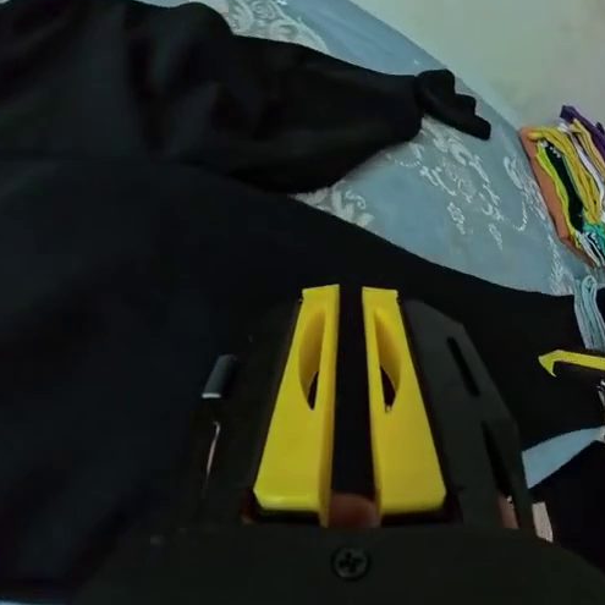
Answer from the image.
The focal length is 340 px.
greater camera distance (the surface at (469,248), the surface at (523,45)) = The surface at (523,45).
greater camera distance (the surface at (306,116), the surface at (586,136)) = The surface at (586,136).
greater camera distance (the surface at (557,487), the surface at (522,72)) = The surface at (522,72).
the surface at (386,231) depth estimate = 16.1in.
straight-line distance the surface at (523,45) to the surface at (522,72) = 4.1in.
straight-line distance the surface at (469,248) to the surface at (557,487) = 19.9in.
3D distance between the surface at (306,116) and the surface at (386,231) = 7.2in.
